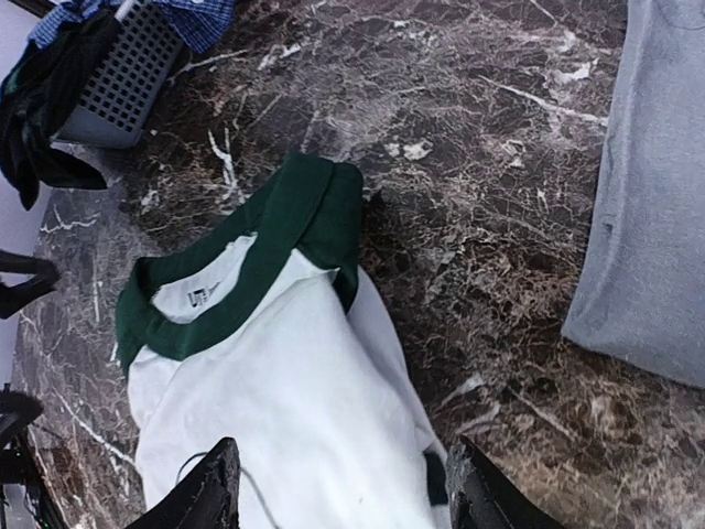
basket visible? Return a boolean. true
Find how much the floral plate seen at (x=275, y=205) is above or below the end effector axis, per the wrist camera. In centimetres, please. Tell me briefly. No floral plate in view, so I can't say.
